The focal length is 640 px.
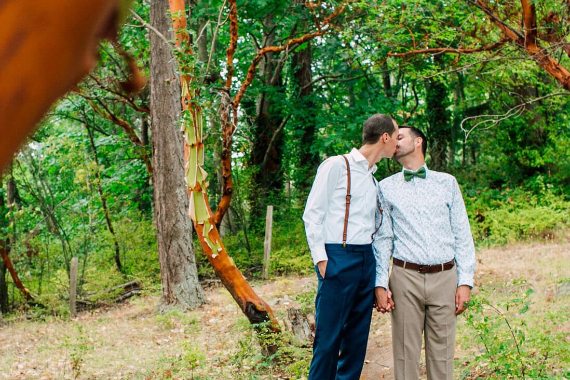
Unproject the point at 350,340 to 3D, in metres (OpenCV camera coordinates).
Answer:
(0.45, 1.06, 4.53)

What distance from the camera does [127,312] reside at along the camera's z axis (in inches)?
457

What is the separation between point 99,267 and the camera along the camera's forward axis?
631 inches

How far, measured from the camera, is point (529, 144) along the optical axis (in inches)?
765

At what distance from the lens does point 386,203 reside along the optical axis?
467 centimetres

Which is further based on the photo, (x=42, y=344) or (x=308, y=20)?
(x=308, y=20)

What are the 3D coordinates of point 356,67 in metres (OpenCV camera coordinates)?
(1.62, -2.81, 15.20)

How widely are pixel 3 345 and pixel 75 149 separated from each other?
8.59 m

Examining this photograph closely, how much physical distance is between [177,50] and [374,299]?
3.31 meters

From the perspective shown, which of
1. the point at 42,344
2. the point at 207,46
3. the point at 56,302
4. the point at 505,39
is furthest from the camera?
the point at 207,46

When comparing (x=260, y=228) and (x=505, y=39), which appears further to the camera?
(x=260, y=228)

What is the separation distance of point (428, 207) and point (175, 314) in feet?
21.2

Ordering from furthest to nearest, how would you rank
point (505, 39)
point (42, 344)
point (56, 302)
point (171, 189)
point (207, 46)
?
point (207, 46) > point (56, 302) > point (171, 189) > point (42, 344) > point (505, 39)

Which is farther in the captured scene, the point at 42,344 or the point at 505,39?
the point at 42,344

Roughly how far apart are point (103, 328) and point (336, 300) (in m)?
6.45

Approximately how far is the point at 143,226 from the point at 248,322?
10.3 meters

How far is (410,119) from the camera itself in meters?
23.1

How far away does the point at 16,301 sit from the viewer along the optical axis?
14.0m

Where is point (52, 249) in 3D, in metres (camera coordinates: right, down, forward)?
(-5.79, 1.49, 15.44)

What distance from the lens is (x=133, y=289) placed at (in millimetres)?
14227

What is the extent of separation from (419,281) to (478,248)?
34.2 ft

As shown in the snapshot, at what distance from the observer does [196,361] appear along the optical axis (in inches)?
263

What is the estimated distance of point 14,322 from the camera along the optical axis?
11779 mm
